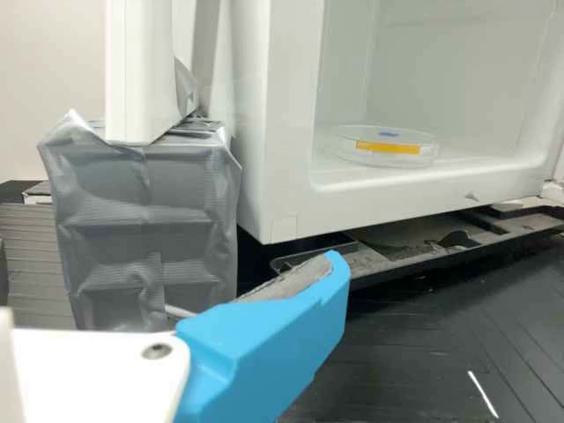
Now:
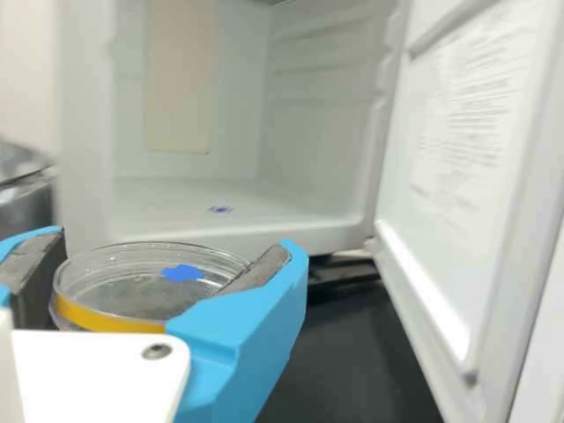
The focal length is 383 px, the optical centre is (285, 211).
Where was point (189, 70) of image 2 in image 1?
out of view
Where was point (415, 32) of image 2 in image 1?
out of view
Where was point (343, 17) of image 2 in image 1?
out of view
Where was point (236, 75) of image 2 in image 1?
out of view
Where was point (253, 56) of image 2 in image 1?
out of view
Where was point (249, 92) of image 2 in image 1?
[367, 15]
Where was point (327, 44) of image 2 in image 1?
out of view
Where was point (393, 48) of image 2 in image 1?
out of view
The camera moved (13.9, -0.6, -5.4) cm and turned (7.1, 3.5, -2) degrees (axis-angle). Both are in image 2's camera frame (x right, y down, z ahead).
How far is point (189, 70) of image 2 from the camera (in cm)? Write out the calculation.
Same point in image 1: out of view, so can't triangulate
Depth by eye ≈ 55.1 cm
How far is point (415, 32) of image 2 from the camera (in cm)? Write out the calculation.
Same point in image 1: out of view, so can't triangulate
Depth by eye ≈ 35.8 cm
